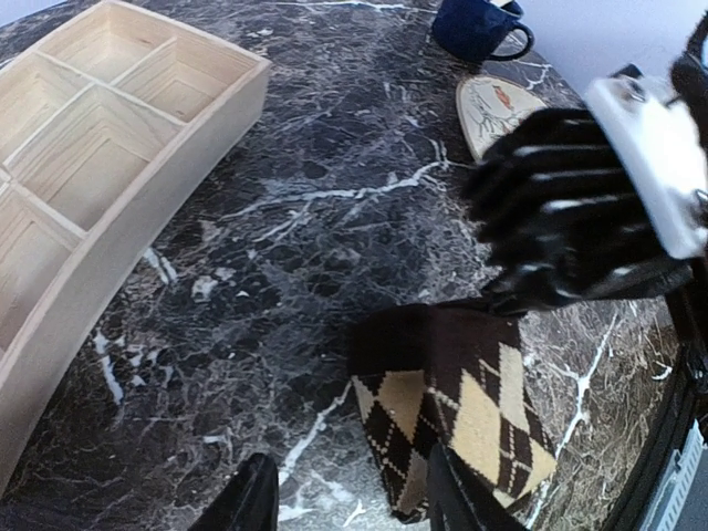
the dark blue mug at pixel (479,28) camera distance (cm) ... 34.8
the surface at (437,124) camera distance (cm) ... 32.1
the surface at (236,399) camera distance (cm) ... 18.4
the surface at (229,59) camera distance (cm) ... 21.7
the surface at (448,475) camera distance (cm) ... 7.2
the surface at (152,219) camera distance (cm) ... 18.6
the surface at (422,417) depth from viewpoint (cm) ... 20.6
